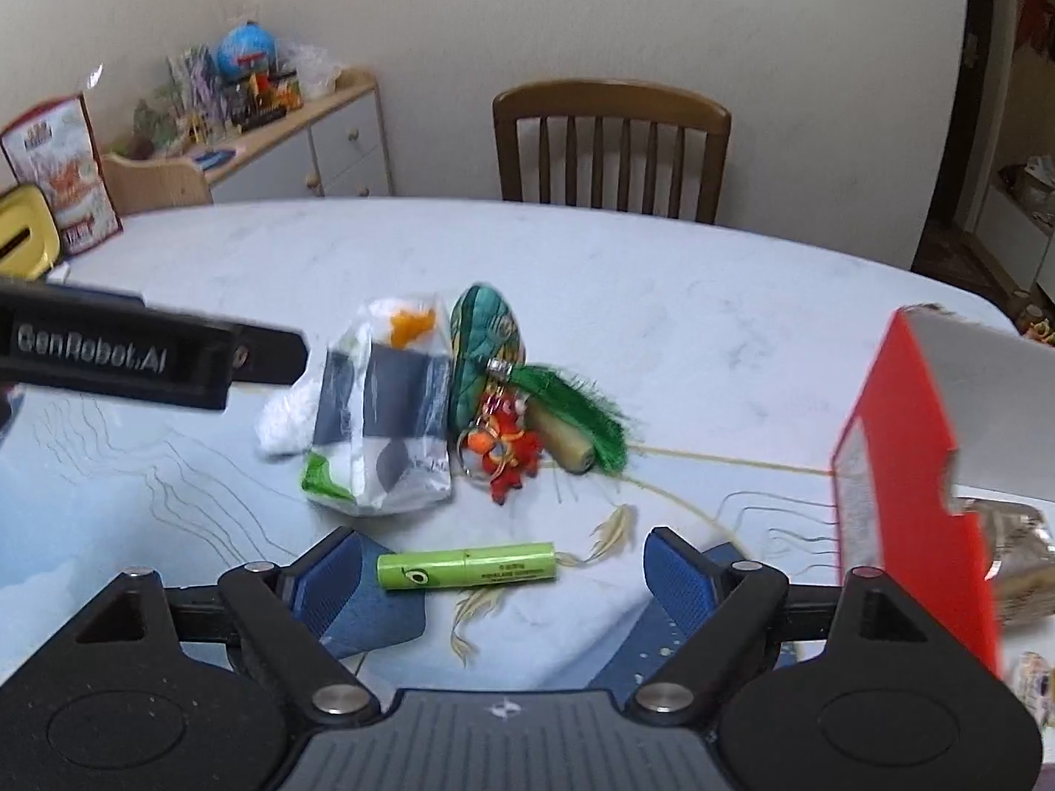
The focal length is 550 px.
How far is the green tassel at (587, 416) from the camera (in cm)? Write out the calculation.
Physical size: about 7.0 cm
Edge pixels: (530, 364), (627, 453)
Apparent size = sqrt((627 - 530)^2 + (453 - 364)^2) = 132 px
Distance from the camera = focal length * physical size / apparent size = 550 * 7.0 / 132 = 29.2 cm
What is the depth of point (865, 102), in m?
0.824
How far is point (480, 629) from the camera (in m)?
0.229
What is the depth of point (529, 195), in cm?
108.6
